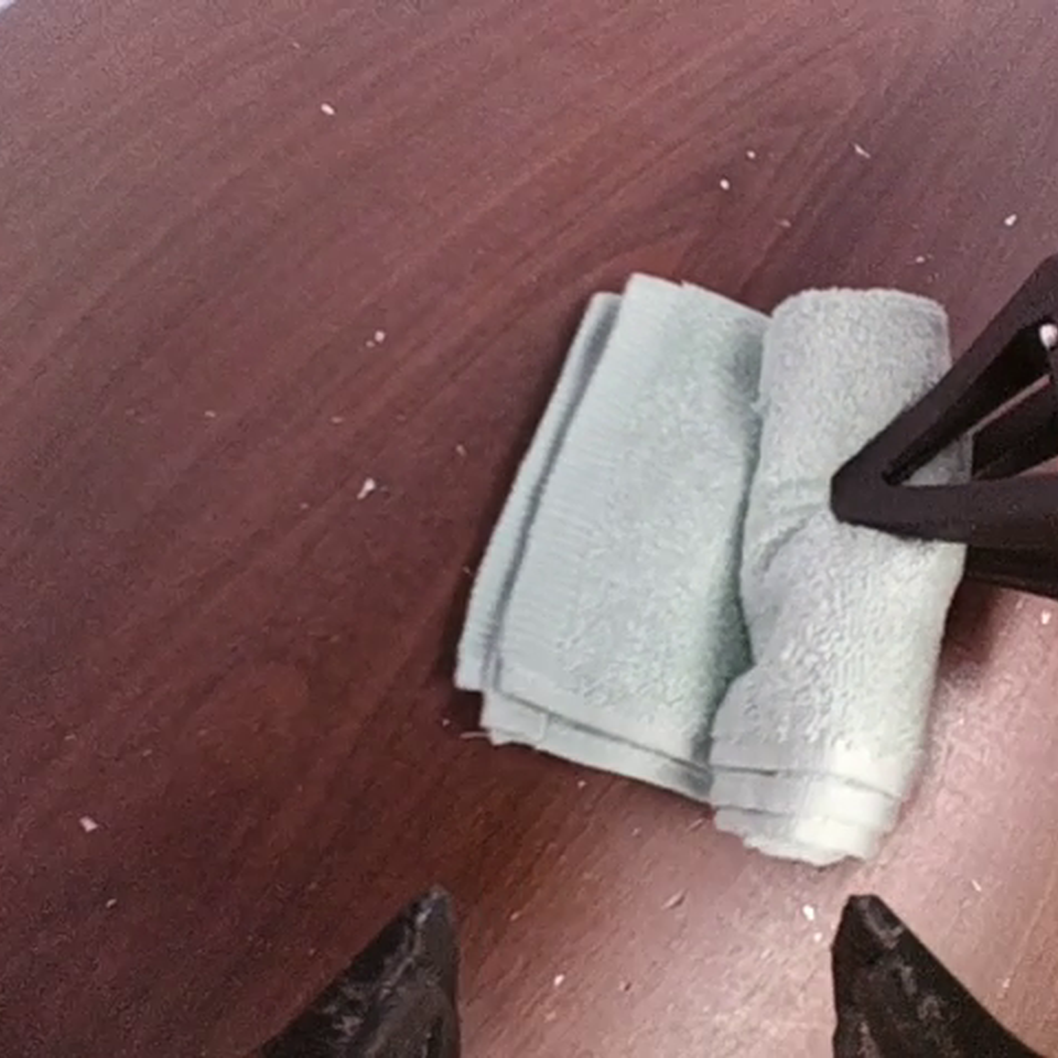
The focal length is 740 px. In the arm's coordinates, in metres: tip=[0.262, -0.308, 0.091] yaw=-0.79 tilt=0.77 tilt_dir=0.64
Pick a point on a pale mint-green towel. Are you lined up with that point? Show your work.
Pale mint-green towel: pixel (631, 567)
Where the gripper would land if it went straight down: (601, 877)
Offset right in the image ≈ 0.004 m
Offset up in the image ≈ 0.075 m
Image right, in the arm's axes = (cos(yaw), sin(yaw)) = (cos(-0.79), sin(-0.79)) = (0.704, -0.710)
Image up, in the arm's axes = (-sin(yaw), cos(yaw)) = (0.710, 0.704)
Move = offset right × image right + offset up × image up = 0.004 × (0.704, -0.710) + 0.075 × (0.710, 0.704) = (0.056, 0.050) m
New position = tip + move = (0.262, -0.308) + (0.056, 0.050) = (0.318, -0.258) m
Distance to move = √(0.056² + 0.050²) = 0.075 m
Lined up (within 0.02 m)? 0.075 ≥ 0.02, so no
